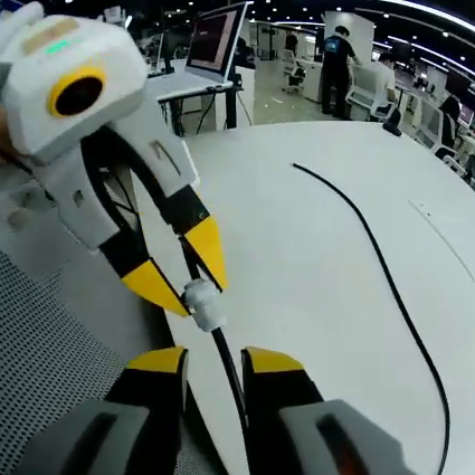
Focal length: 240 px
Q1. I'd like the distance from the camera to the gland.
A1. 13.6 centimeters

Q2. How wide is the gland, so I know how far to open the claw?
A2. 2.1 centimeters

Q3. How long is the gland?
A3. 3.2 centimeters

